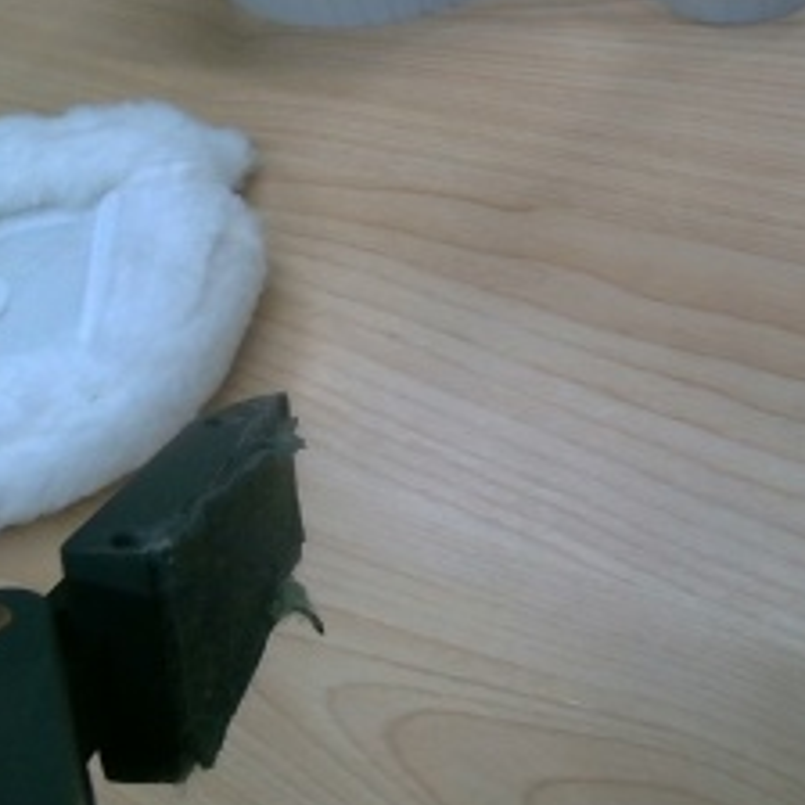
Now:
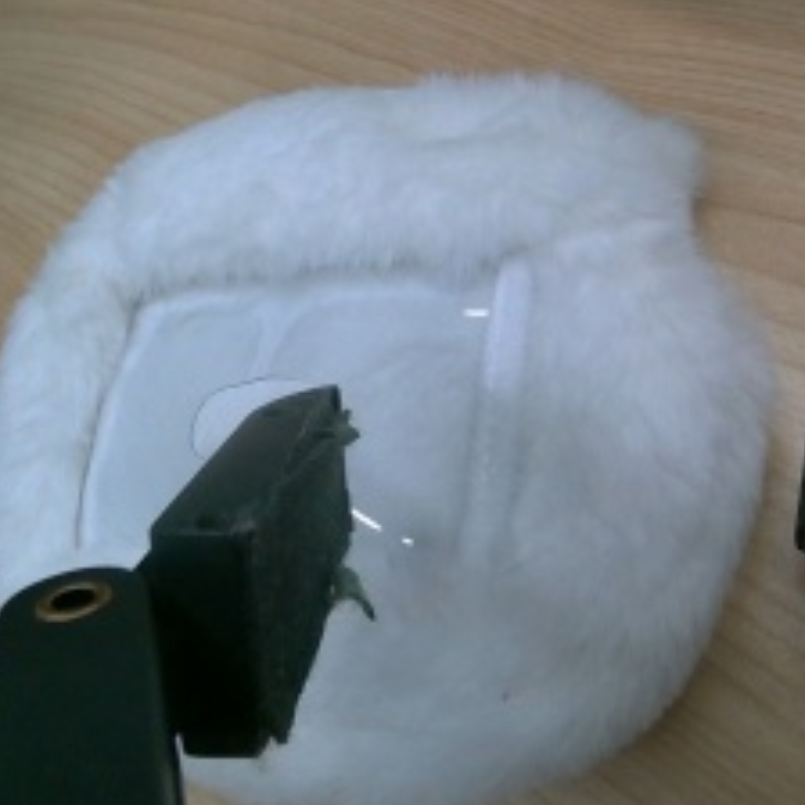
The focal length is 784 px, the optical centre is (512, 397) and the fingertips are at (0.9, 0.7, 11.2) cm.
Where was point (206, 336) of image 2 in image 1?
out of view
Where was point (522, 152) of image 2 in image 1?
[113, 131]
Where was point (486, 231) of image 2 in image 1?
[92, 173]
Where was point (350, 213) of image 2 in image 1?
[12, 174]
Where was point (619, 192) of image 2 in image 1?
[166, 148]
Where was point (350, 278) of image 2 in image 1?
[16, 218]
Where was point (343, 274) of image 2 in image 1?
[11, 216]
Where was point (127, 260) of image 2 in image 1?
out of view
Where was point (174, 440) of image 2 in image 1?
out of view
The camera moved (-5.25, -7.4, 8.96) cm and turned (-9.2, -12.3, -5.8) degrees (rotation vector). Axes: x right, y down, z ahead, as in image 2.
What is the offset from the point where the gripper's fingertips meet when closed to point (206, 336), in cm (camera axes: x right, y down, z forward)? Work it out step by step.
In image 1: out of view, so can't triangulate
Depth by eye ≈ 14.1 cm
Right of the camera = (x - centre x) * depth / focal length = (206 - 512) * 14.1 / 784 = -5.5 cm
Down from the camera = (y - centre y) * depth / focal length = (336 - 397) * 14.1 / 784 = -1.1 cm
Offset = (right, down, depth) - fingertips = (-5.5, -1.1, 14.1) - (0.9, 0.7, 11.2) = (-6.4, -1.8, 2.9) cm
Between the fingers? no
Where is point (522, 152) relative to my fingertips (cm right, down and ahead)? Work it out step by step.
In image 1: (113, 131)
Lens distortion: small
Corrected for the turn = (113, 131) rotated by (9.2, 12.3, 5.8) degrees = (321, -22)
Disparity in x = 321 - 522 = -201 px
Pixels from centre = 321 - 512 = -191 px
Depth = (focal length * move right - pixels from centre * move ahead) / disparity = (784 * (-5.25) - (-191) * 8.96) / (-201) = (-4116 - (-1711.36)) / (-201) = -2404.64 / (-201) = 12.0 cm
Right of the camera = (x - centre x) * depth / focal length = (522 - 512) * 12.0 / 784 = 0.2 cm
Down from the camera = (y - centre y) * depth / focal length = (152 - 397) * 12.0 / 784 = -3.8 cm
Offset = (right, down, depth) - fingertips = (0.2, -3.8, 12.0) - (0.9, 0.7, 11.2) = (-0.7, -4.5, 0.8) cm
Between the fingers? no
